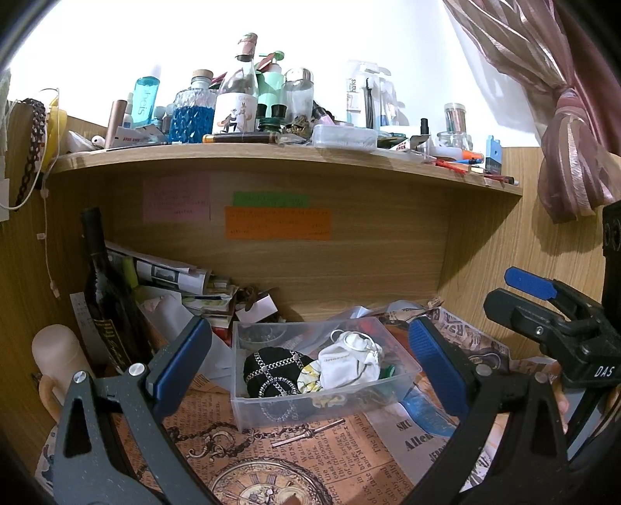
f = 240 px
Looking at this photo, what's the depth of the white cloth bag at column 349, row 365? Reply in plain English.
It's about 28.3 centimetres away.
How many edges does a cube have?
A cube has twelve edges.
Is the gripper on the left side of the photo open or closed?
Open
Can you measure the spot at column 272, row 447 to the white cloth bag at column 349, row 365? Reply in plain English.
14.9 centimetres or so.
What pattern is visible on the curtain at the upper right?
Stripes
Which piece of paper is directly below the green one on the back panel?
The orange one
If you measured straight from the wooden shelf at column 272, row 155 to pixel column 240, row 151 with a ruler, what would you get? Reply in plain English.
roughly 3.1 centimetres
The spot at column 272, row 447 vs pixel column 437, row 87: is the first one nearer the camera? (yes/no)
yes
